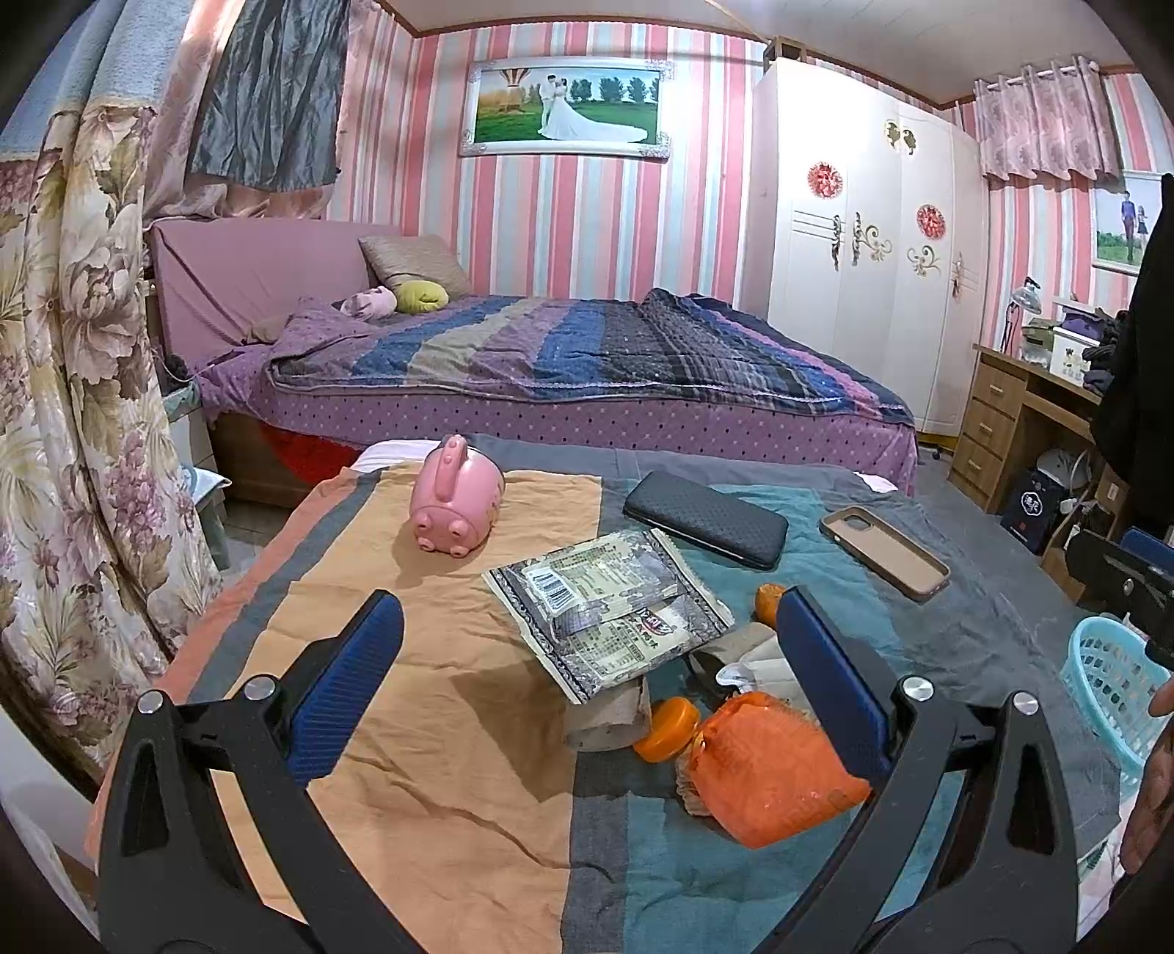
Reading the photo left to right like a line of English text, do you come to the brown phone case at (885, 551) after or before the photo's centre? after
Would the pink piggy bank at (456, 507) have to move rightward in the image to sit directly above or below the black wallet at (709, 518)? yes
Right or left: which direction should I push the brown phone case at (885, 551) to widen its gap from the photo's centre line? right
If the pink piggy bank at (456, 507) slid into the black wallet at (709, 518), which way would the black wallet at (709, 518) get knocked from the camera's view, right or left? right
If a marble started at the orange snack bag at (764, 771) and rolled straight toward the left edge of the photo, would it cross the photo's centre line? yes
